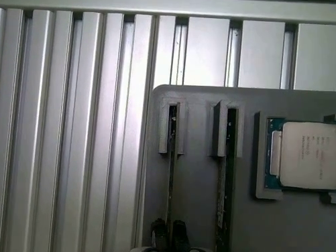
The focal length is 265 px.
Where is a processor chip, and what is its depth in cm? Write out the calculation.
Location: (309, 155)
Opposite edges: (308, 189), (313, 122)
Apparent size = √((313 − 308)² + (189 − 122)²) = 67 px
True size ≈ 4.3 cm
Depth = focal length × true size ÷ apparent size = 265 × 4.3 ÷ 67 = 17.0 cm
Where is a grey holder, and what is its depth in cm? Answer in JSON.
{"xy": [197, 203], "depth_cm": 18.7}
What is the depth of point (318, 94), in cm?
18.3
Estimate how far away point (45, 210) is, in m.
0.20
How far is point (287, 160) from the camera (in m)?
0.17
